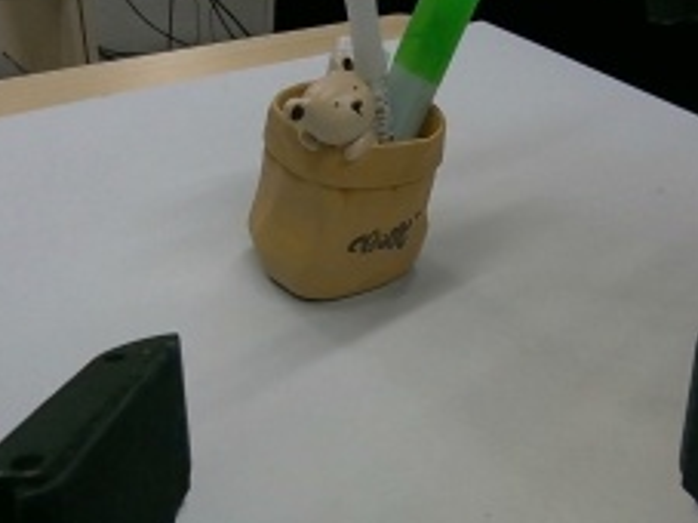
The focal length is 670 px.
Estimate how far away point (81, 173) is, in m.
0.36
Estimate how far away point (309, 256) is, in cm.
28.9
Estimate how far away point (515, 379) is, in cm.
28.8
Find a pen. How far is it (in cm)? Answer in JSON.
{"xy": [367, 23], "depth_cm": 24.1}
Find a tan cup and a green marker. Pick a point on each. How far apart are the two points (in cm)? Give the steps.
Tan cup: pixel (336, 213), depth ≈ 27.6 cm
Green marker: pixel (444, 7), depth ≈ 27.9 cm
Gap in the image plane ≈ 9.8 cm
Depth gap = 27.9 - 27.6 = 0.3 cm
Total distance = √(gap in the image plane² + depth gap²) = √(9.8² + 0.3²) = 9.8 cm
